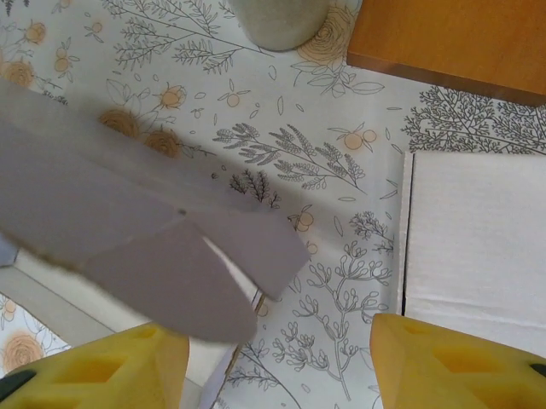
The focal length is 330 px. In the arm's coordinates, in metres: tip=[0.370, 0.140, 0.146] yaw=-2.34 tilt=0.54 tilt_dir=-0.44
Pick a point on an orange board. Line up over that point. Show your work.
Orange board: at (482, 47)
Where the gripper would land: (314, 271)
Error right in the image ≈ 0.102 m
Error up in the image ≈ 0.132 m
Image right, in the arm's axes = (cos(yaw), sin(yaw)) = (cos(-2.34), sin(-2.34)) = (-0.696, -0.718)
Image up, in the arm's axes = (-sin(yaw), cos(yaw)) = (0.718, -0.696)
Move = error right × image right + error up × image up = 0.102 × (-0.696, -0.718) + 0.132 × (0.718, -0.696) = (0.024, -0.165) m
New position = tip + move = (0.370, 0.140) + (0.024, -0.165) = (0.394, -0.025) m
Length of the move = √(0.024² + (-0.165)²) = 0.167 m
Lined up before moving (within 0.02 m)? 0.167 ≥ 0.02, so no
